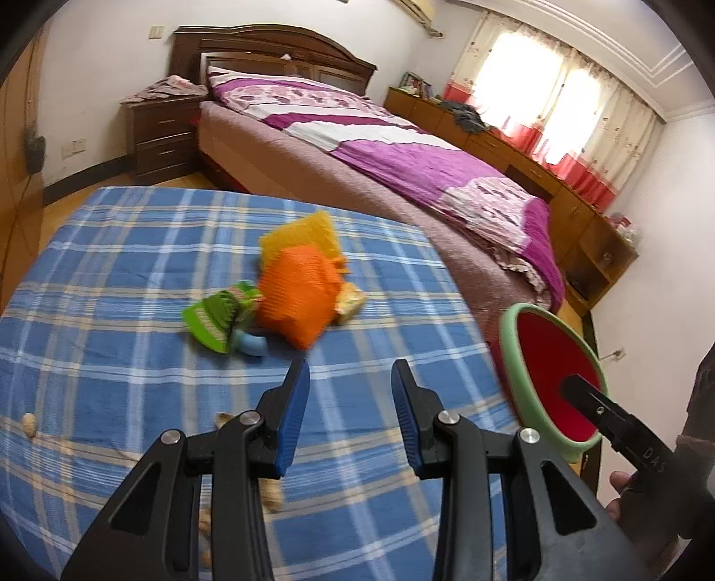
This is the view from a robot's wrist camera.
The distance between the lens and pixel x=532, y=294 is 645 millimeters.
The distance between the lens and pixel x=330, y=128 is 1025 millimeters.
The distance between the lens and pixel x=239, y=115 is 1048 millimeters.
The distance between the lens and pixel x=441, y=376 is 255 millimeters.
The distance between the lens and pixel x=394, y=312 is 298 millimeters.
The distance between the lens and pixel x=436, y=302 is 337 millimeters.
